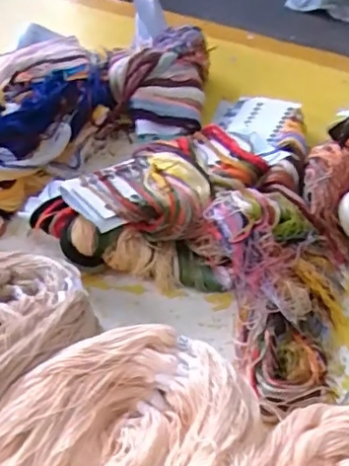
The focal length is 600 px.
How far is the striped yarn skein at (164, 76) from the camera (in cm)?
97.2
